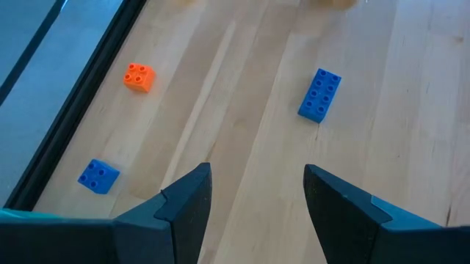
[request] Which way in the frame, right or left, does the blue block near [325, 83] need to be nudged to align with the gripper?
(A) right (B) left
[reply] B
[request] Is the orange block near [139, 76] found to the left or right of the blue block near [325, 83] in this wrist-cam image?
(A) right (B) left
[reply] B
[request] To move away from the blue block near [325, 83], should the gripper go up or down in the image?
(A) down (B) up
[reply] A
